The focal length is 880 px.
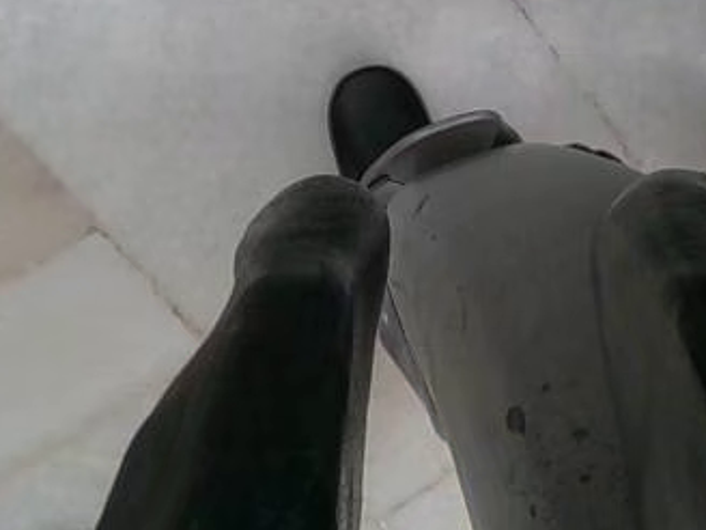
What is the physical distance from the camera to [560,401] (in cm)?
11.3

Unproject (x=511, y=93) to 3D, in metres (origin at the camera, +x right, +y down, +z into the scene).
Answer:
(0.107, -0.116, 0.583)

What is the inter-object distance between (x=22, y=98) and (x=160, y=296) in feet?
0.516

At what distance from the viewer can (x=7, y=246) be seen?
60.6 centimetres

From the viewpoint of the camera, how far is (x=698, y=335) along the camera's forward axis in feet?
0.229

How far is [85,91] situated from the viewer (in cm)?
57.8

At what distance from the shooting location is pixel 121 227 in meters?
0.601

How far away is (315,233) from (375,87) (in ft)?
1.624

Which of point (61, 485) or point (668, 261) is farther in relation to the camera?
point (61, 485)

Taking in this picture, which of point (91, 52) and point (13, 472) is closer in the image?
point (91, 52)

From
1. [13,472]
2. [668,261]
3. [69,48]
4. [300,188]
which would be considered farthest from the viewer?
[13,472]

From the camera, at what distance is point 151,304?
24.16 inches

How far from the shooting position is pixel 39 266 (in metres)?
0.609

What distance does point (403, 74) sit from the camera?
1.878 ft

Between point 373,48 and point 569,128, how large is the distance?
14.8cm

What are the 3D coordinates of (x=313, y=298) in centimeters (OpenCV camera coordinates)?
(-0.3, 0.3, 7.3)

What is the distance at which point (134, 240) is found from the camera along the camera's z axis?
1.978ft

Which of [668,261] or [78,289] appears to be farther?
[78,289]

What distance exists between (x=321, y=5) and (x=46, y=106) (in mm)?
191

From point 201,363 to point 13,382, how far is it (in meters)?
0.601

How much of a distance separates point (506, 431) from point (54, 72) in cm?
52.6

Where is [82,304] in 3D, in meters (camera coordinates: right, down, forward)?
(-0.182, 0.026, 0.615)

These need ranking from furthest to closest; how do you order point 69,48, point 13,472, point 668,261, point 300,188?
point 13,472, point 69,48, point 300,188, point 668,261
